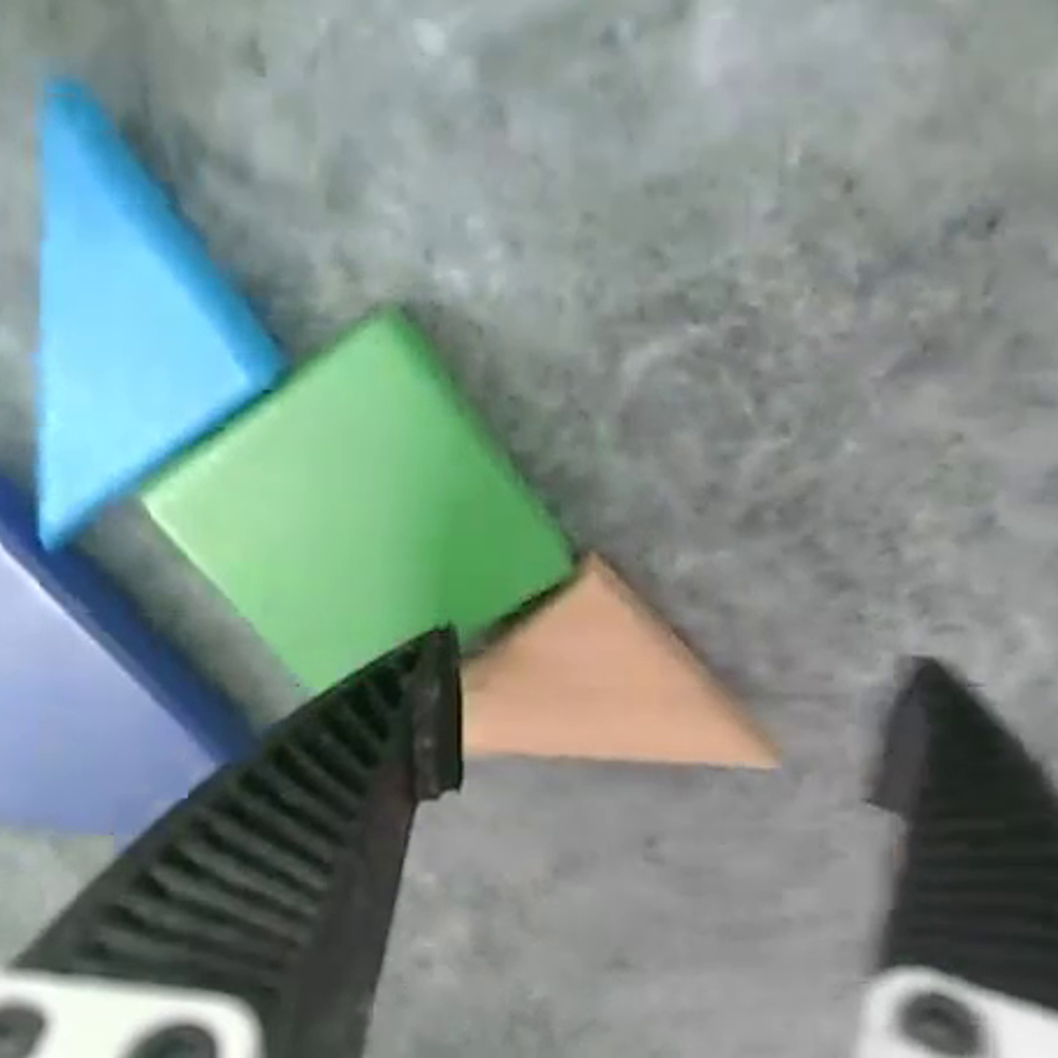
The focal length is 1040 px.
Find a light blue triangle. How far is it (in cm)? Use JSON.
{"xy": [117, 314], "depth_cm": 10.9}
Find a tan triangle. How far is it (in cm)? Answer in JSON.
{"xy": [592, 692], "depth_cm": 12.7}
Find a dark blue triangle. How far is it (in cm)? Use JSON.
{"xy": [49, 687], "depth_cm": 12.7}
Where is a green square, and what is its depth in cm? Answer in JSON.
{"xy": [363, 502], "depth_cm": 11.8}
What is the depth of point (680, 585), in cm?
13.0
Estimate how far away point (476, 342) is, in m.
0.119
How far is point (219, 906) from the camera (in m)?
0.083
